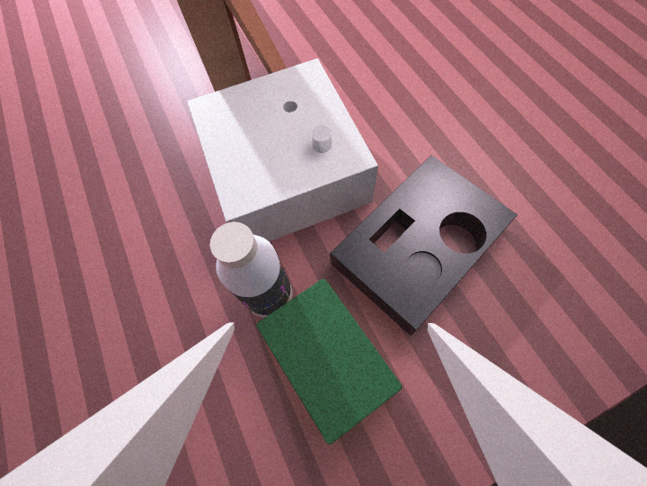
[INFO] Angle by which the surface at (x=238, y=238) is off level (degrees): 0
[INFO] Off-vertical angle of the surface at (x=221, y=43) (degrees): 0
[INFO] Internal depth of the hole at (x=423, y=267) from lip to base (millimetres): 4
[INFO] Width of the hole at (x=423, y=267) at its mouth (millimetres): 34
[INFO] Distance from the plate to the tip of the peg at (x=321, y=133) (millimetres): 17
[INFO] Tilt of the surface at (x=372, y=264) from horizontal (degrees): 0
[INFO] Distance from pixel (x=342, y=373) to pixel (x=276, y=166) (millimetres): 199
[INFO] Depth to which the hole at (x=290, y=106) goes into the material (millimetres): 14
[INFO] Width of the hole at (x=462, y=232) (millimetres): 45
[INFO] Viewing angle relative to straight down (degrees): 24
